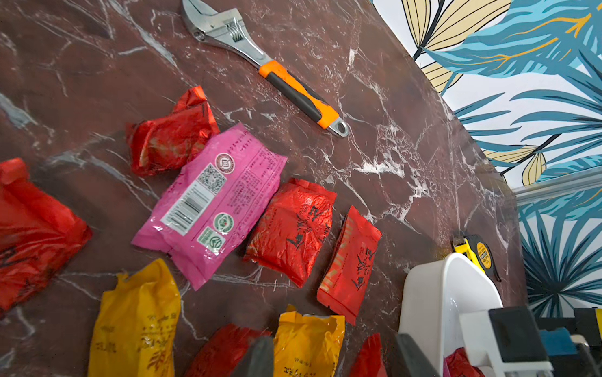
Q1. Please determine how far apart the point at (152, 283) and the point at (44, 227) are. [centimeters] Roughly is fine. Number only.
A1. 6

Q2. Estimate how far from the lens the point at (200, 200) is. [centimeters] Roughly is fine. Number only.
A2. 20

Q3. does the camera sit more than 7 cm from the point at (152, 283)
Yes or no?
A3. yes

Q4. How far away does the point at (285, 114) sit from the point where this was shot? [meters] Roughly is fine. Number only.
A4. 0.30

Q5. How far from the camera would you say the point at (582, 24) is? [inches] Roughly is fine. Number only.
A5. 17

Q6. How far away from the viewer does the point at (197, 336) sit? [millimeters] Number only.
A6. 201

